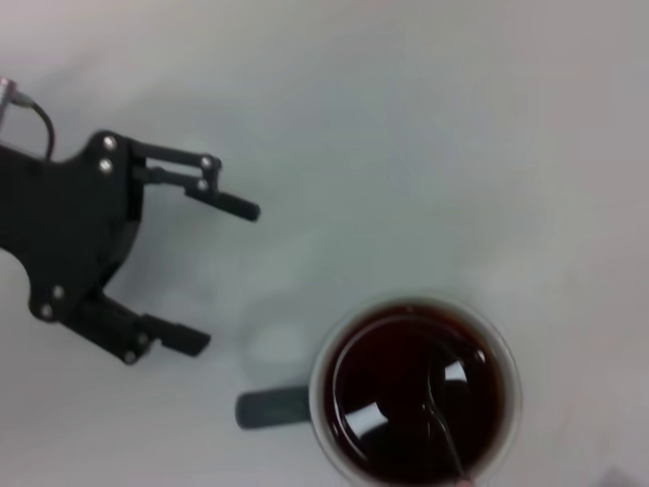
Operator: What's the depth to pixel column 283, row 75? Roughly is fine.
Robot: Close to 36 centimetres.
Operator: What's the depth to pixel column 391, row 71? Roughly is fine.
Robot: Close to 36 centimetres.
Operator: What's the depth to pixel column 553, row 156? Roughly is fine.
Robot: Close to 34 centimetres.
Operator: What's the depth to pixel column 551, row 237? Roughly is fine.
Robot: Close to 33 centimetres.
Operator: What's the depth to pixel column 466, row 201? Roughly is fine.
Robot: Close to 33 centimetres.
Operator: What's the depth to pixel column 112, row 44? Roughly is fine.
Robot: Close to 38 centimetres.
